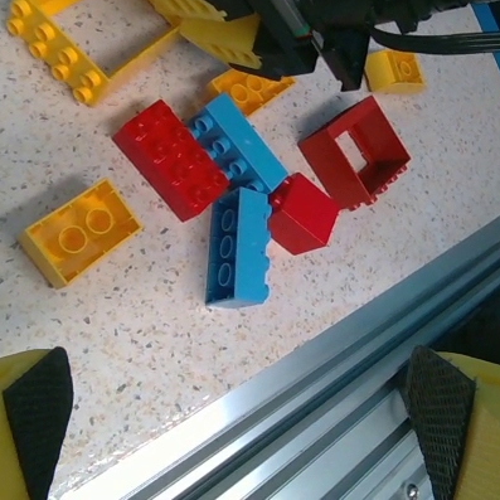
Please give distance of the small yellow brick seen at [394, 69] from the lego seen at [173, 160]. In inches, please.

The distance is about 9 inches.

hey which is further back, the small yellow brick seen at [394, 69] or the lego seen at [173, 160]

The small yellow brick is more distant.

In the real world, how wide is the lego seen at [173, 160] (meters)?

I'd estimate 0.04 meters.

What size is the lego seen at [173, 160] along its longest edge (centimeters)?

Around 6 centimeters long.

